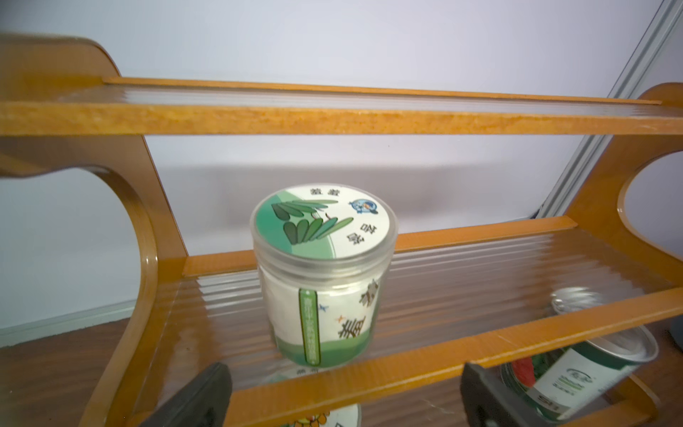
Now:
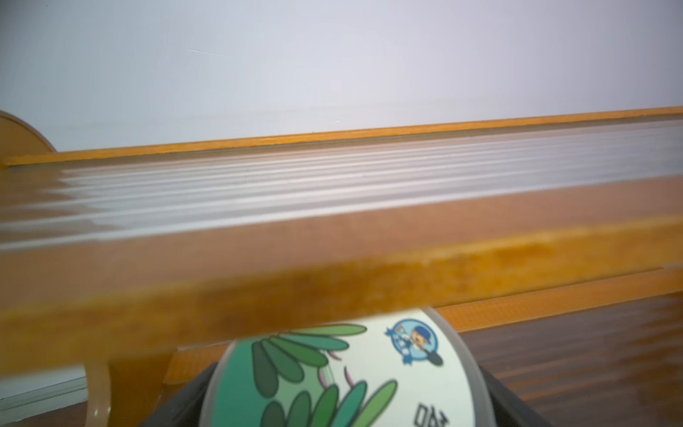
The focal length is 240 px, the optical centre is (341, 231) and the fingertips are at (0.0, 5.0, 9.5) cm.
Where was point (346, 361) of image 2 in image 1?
[326, 211]
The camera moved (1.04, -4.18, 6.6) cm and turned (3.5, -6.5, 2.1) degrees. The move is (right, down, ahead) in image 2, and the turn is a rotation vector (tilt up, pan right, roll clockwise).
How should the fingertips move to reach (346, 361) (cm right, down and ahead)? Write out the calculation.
Same point in image 1: (326, 211)
Lens distortion: small, but non-square pixels can throw off triangulation
Depth ≈ 7.3 cm
Right of the camera ≈ 0.2 cm
Down from the camera ≈ 3.7 cm
Offset = (right, down, depth) - fingertips = (0.2, 3.7, 7.3) - (0.0, 5.0, 9.5) = (0.2, -1.3, -2.2) cm
Between the fingers? no
